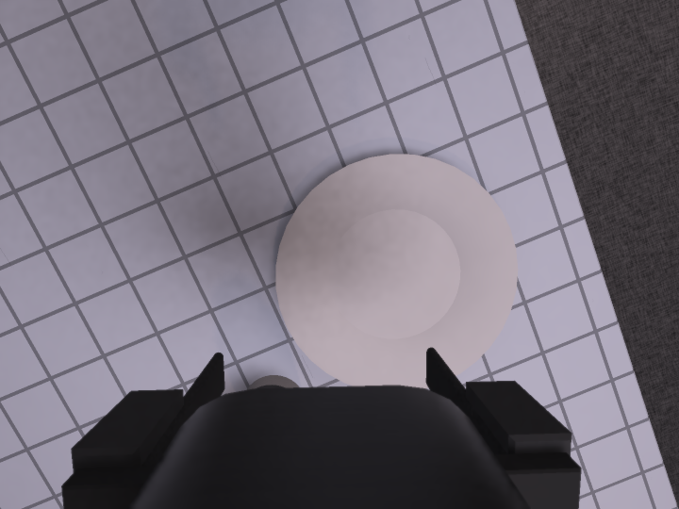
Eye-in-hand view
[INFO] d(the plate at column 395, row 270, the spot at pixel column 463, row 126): 10.5 cm
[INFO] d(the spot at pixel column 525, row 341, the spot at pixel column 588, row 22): 103.7 cm
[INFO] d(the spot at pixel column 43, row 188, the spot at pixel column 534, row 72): 32.6 cm
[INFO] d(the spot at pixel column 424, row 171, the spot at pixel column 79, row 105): 22.1 cm
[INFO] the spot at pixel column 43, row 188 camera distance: 26.0 cm
